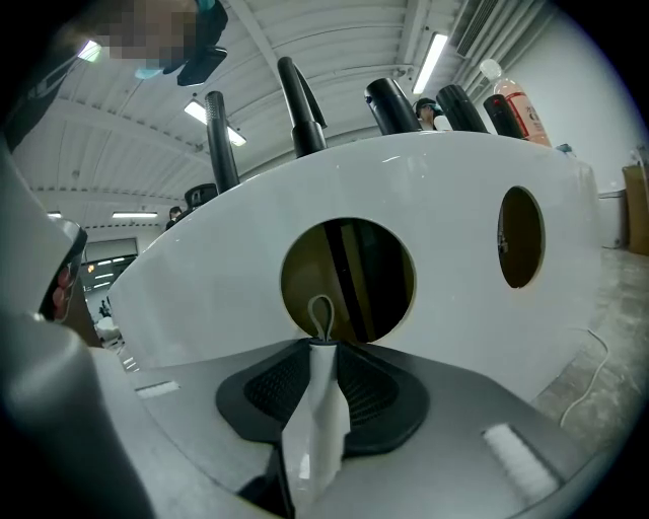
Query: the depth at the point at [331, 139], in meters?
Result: 2.70 m.
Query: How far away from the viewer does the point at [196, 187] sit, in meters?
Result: 0.76 m.
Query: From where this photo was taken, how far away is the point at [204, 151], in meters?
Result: 1.88 m.
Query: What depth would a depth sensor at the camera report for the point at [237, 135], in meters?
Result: 1.69 m.
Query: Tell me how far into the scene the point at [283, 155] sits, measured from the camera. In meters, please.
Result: 2.85 m.
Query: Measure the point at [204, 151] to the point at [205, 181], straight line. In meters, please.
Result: 1.14 m.
